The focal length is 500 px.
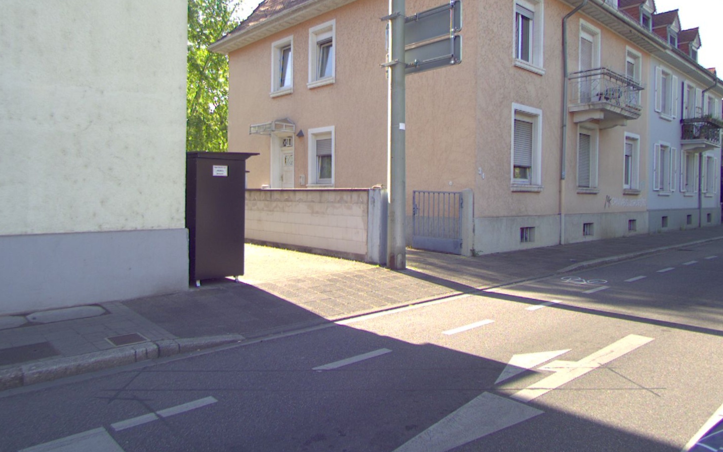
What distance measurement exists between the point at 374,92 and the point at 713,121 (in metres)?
18.9

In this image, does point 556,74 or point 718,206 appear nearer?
point 556,74

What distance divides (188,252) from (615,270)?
8854 millimetres

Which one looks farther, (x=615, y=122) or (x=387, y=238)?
(x=615, y=122)

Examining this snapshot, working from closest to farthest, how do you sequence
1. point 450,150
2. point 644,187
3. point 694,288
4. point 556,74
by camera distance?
point 694,288, point 450,150, point 556,74, point 644,187

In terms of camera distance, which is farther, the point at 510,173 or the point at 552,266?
the point at 510,173

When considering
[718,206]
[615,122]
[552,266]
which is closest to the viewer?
[552,266]

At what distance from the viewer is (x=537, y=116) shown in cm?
1475

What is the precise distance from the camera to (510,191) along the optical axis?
13585 mm

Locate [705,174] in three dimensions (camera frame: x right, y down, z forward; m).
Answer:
(17.51, -2.60, 27.46)

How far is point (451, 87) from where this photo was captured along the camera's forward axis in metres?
12.8

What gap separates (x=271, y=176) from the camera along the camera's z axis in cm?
1837

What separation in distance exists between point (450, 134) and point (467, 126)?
1.56 feet

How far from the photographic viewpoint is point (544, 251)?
1328cm

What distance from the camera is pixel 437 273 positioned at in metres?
9.61

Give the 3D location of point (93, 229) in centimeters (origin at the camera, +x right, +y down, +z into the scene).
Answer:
(-343, 5, 610)

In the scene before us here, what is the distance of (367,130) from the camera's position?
14.8 meters

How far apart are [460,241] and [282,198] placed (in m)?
4.45

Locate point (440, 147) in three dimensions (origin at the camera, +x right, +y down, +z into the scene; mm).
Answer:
(2022, -1958, 13100)

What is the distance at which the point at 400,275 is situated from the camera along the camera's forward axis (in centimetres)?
907

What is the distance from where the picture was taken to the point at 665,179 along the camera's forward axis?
77.7 ft

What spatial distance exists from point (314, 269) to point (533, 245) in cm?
777

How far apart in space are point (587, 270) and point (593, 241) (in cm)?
543
